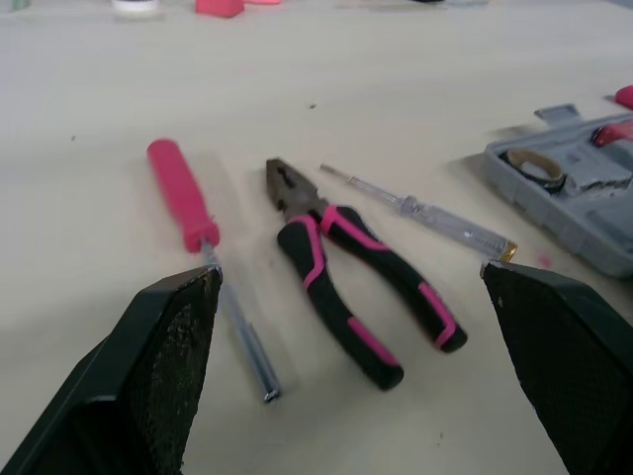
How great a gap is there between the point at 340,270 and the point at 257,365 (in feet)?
0.224

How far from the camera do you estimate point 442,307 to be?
17.6 cm

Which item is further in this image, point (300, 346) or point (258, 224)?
point (258, 224)

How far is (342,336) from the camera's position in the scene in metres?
0.166

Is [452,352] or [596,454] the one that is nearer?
[596,454]

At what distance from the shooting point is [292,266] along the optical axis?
0.204 m

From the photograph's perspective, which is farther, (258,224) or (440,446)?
(258,224)

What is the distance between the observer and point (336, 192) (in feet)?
0.830

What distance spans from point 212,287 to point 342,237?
0.118m

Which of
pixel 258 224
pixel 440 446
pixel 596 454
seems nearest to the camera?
pixel 596 454

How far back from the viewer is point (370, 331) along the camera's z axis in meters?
0.181

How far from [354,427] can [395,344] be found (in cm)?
4.3

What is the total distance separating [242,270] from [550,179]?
0.208m

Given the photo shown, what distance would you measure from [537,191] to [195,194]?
0.683 ft

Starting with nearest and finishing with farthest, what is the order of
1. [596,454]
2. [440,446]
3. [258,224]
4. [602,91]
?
[596,454] → [440,446] → [258,224] → [602,91]

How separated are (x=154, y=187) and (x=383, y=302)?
15.5 cm

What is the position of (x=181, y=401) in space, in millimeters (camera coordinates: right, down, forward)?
(-26, 31, 74)

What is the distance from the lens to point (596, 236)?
0.710 feet

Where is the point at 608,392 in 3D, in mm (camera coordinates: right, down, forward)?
(46, 25, 61)

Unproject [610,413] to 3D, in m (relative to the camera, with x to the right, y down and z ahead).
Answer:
(0.046, 0.028, 0.061)

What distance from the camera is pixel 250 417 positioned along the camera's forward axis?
148mm

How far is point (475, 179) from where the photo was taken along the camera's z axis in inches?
10.97

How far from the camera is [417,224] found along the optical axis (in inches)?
9.38
